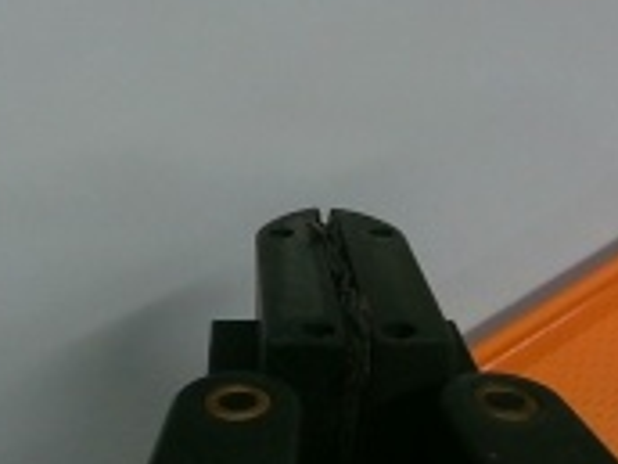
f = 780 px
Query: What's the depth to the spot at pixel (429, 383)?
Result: 2.7 in
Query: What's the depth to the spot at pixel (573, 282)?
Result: 5.8 in
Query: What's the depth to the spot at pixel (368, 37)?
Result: 6.9 in
